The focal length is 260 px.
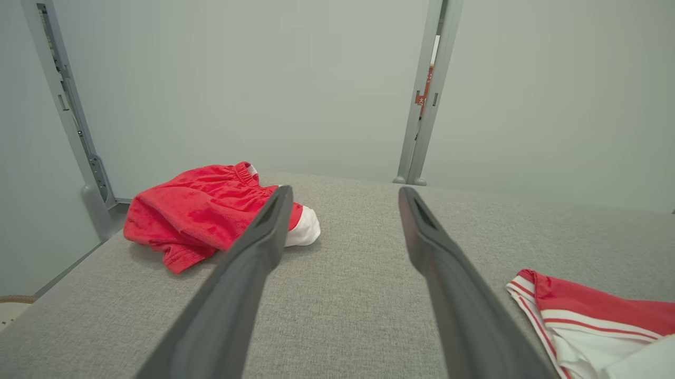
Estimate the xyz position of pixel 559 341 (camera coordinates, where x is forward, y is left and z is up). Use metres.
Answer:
(0.210, -0.189, -0.137)

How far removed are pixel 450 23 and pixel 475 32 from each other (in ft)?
0.223

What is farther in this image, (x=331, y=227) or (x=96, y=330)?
(x=331, y=227)

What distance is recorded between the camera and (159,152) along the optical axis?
781 millimetres

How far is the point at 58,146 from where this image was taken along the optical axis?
1.710 ft

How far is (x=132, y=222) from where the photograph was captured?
0.264m

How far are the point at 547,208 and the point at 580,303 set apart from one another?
255 millimetres

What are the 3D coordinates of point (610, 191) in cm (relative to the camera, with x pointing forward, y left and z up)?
(78.8, -87.3, -2.8)

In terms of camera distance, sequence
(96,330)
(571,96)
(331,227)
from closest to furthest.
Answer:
(96,330)
(331,227)
(571,96)

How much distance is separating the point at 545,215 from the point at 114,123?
107.9cm

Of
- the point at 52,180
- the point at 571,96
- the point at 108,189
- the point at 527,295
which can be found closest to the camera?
the point at 527,295

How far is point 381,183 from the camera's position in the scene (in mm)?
475

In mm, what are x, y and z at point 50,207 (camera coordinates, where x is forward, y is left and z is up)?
(515, 612, -53)

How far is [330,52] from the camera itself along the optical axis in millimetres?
653

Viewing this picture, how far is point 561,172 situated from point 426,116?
46.4cm

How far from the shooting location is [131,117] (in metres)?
0.732

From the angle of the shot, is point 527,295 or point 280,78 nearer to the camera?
point 527,295

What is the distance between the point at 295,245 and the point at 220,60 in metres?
0.605

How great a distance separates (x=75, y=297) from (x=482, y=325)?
34.1cm

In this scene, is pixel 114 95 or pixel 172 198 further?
pixel 114 95

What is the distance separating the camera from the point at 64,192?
542 mm

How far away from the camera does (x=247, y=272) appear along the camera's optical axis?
0.228 ft

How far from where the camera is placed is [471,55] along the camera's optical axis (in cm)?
64.2
